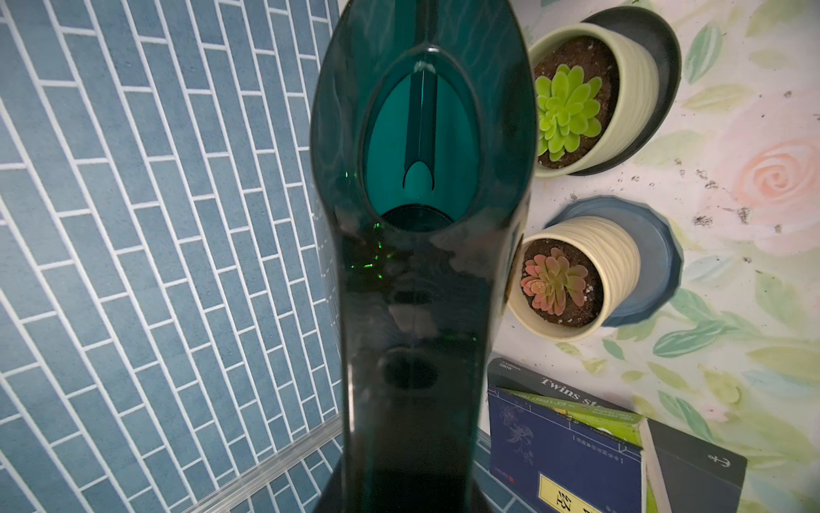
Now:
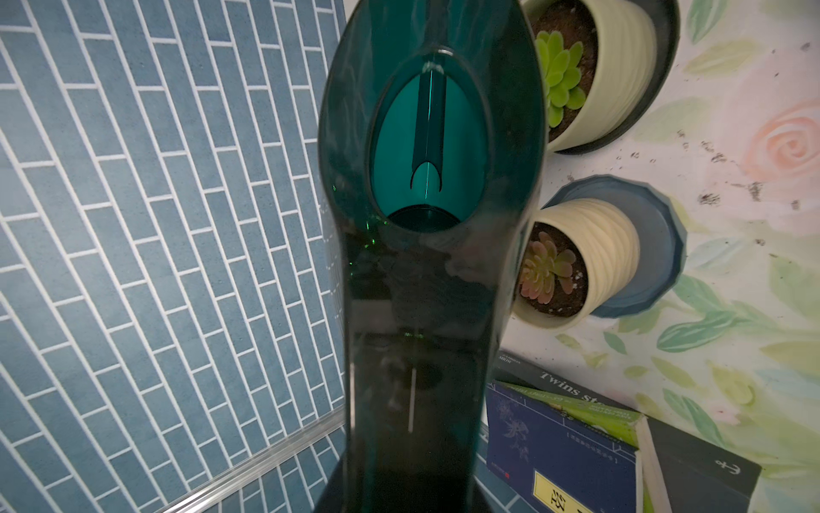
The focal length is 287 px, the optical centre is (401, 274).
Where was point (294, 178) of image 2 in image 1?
[287, 186]
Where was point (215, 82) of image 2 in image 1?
[207, 86]
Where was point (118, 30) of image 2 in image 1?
[102, 26]
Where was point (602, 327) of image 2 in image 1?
[601, 335]
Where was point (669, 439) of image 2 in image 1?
[666, 438]
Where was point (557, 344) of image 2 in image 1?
[556, 351]
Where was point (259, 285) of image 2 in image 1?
[250, 296]
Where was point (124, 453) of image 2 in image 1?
[99, 482]
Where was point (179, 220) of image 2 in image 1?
[165, 229]
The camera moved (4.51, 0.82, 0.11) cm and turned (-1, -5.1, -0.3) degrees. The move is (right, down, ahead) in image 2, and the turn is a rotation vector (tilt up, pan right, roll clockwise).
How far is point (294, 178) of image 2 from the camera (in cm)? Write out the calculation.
Same point in image 1: (287, 186)
Lens distortion: small
Corrected for the turn = (287, 186) rotated by (1, 5.1, 0.3) degrees = (316, 183)
Shift in x = 316 - 294 = 22 px
Pixels from centre = 316 - 401 = -85 px
Depth = (focal length × move right - pixels from centre × move ahead) / shift = (287 × 4.51 - (-85) × 0.11) / 22 = (1294.37 - (-9.35)) / 22 = 1303.72 / 22 = 59.3 cm
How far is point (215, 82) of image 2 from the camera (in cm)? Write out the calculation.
Same point in image 1: (207, 86)
Lens distortion: small, but non-square pixels can throw off triangulation
Depth by eye ≈ 49.6 cm
